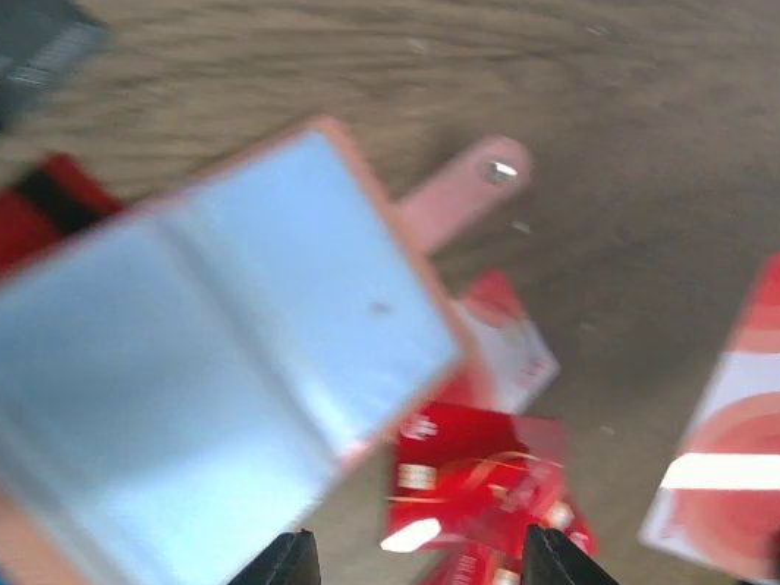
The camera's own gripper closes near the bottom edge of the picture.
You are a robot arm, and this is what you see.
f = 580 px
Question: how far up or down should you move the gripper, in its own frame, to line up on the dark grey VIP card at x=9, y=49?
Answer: Up: 8.2 centimetres.

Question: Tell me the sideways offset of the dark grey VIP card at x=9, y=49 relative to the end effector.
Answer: Left: 11.3 centimetres.

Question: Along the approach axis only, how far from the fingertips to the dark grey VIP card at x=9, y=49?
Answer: 10.5 centimetres.

